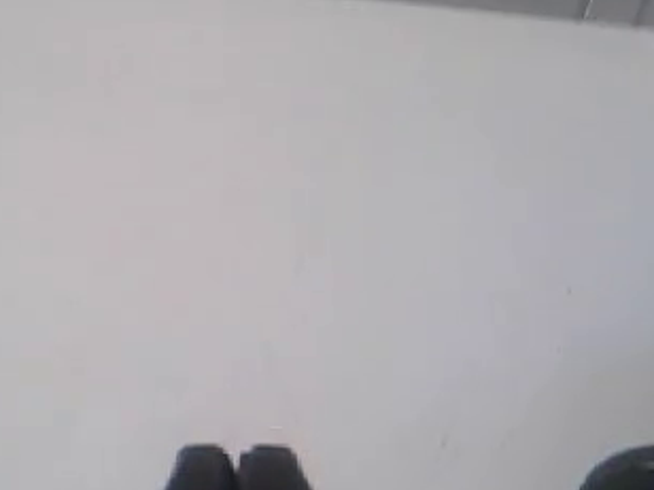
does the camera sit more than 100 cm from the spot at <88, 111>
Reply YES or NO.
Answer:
NO
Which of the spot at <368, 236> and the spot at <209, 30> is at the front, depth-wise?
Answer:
Of the spot at <209, 30> and the spot at <368, 236>, the one nearer the lens is the spot at <368, 236>.
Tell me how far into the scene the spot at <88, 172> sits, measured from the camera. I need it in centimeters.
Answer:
The scene depth at the spot at <88, 172> is 57.5 cm.
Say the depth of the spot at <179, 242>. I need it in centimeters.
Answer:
Seen from the camera, the spot at <179, 242> lies at a depth of 53.8 cm.
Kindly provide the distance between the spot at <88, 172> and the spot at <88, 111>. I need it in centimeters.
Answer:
A straight line from the spot at <88, 172> to the spot at <88, 111> would be 6.4 cm long.
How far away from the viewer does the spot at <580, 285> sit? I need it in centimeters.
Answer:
By my estimate, the spot at <580, 285> is 55.2 cm from the camera.
